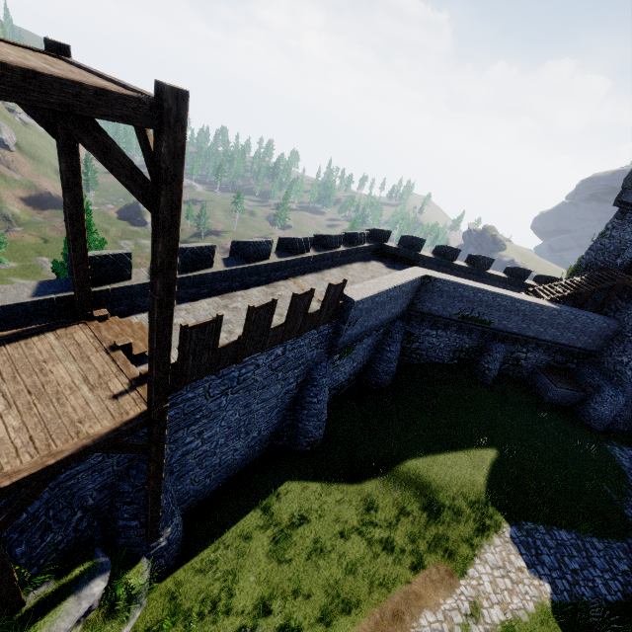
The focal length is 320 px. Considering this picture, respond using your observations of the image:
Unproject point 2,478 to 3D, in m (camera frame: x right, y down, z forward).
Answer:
(-5.07, 2.63, 5.11)

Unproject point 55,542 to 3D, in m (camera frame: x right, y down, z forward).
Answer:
(-6.34, 5.52, 7.70)

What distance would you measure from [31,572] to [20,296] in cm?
647

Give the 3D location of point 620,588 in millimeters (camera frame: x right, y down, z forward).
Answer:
(12744, 11381, 13219)

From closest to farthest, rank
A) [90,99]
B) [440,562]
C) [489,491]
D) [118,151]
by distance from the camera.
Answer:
[90,99]
[118,151]
[440,562]
[489,491]

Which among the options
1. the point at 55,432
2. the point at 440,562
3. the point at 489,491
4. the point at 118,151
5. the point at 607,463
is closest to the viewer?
the point at 118,151

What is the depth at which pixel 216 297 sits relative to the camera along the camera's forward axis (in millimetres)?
12609

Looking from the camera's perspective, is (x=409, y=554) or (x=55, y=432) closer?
(x=55, y=432)

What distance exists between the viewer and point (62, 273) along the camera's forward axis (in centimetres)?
1570

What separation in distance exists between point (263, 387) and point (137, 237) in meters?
78.0

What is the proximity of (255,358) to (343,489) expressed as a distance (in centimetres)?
914

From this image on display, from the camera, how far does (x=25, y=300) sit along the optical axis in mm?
8047

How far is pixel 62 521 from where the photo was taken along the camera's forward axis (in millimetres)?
7738

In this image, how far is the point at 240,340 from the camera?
9.55 meters

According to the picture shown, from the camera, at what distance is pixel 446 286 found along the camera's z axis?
20219 mm

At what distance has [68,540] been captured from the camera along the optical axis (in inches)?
316

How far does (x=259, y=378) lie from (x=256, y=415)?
246cm

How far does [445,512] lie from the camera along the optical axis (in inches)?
568

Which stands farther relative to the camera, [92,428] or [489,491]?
[489,491]

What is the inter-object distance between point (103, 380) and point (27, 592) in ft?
16.3

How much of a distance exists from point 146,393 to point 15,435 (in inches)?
86.8

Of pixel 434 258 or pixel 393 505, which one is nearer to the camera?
pixel 393 505

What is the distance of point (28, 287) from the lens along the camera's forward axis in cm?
846
